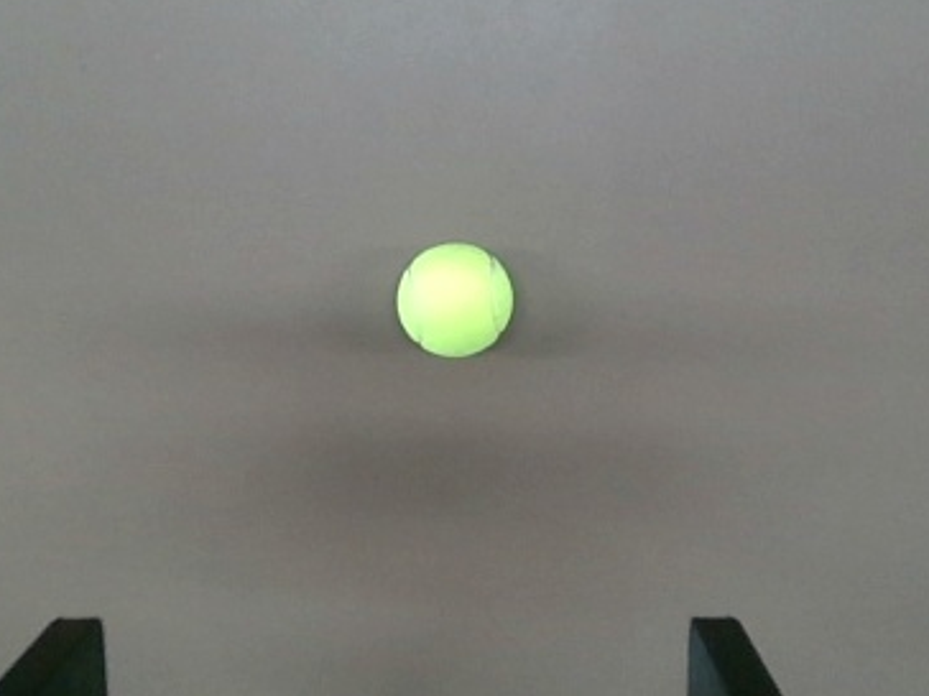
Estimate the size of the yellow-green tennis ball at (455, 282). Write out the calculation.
True size ~ 6.4 cm
Opposite edges: (455, 243), (455, 355)
Size in pixels = 355 - 243 = 112 px
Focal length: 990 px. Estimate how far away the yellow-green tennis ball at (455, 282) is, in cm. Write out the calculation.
Distance from the camera = focal length * true size / size in pixels = 990 * 6.4 / 112 = 56.6 cm
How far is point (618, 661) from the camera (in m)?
0.632
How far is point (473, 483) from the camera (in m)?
0.614
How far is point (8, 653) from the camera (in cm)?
64.5
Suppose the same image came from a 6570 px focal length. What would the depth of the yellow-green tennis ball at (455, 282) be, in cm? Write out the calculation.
Distance from the camera = focal length * true size / size in pixels = 6570 * 6.4 / 112 = 375.4 cm
